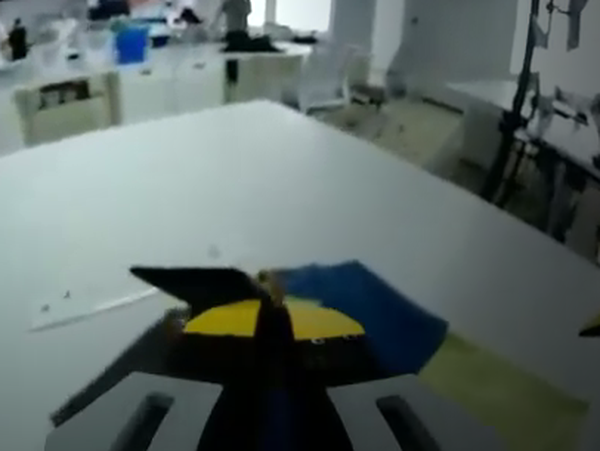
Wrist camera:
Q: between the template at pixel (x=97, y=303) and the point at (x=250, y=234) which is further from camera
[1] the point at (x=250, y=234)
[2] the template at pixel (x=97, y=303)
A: 1
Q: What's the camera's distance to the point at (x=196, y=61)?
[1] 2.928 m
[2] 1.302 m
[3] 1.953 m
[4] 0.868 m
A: 3
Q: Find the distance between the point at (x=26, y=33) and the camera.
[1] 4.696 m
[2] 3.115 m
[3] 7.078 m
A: 2
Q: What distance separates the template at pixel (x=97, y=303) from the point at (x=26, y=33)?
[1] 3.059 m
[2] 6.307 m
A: 2
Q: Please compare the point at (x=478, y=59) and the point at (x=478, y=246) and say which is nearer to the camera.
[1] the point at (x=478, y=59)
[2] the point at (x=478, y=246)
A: 2
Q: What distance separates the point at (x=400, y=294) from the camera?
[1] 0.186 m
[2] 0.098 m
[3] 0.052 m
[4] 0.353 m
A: 4
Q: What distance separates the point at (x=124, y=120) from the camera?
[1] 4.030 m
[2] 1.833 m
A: 2
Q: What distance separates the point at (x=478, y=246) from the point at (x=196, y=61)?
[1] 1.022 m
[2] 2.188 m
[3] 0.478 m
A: 2
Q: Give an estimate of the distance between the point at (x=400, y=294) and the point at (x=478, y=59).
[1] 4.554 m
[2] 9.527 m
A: 1
